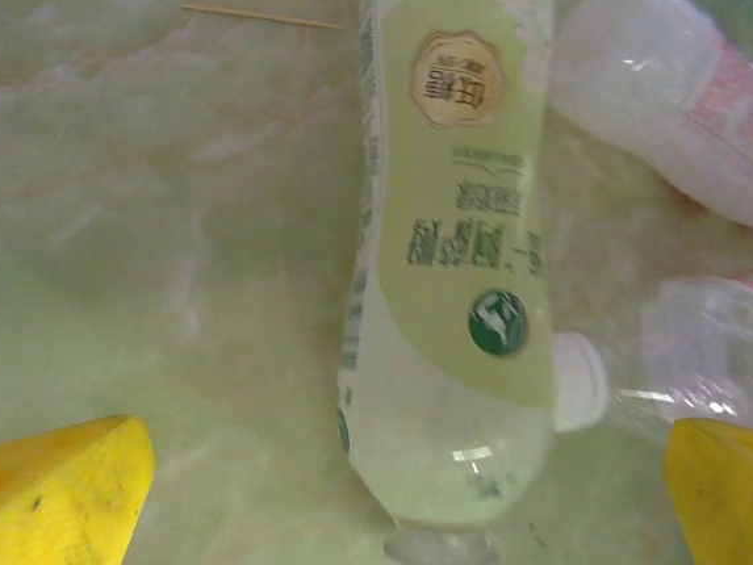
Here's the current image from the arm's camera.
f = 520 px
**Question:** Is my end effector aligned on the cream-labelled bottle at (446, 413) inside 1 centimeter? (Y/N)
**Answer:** N

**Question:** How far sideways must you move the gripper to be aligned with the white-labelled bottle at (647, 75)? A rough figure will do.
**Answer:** 8 centimeters to the right

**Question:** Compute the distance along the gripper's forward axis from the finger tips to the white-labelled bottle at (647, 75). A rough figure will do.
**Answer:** 11 centimeters

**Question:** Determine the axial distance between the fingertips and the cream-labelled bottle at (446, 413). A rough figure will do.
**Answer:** 2 centimeters

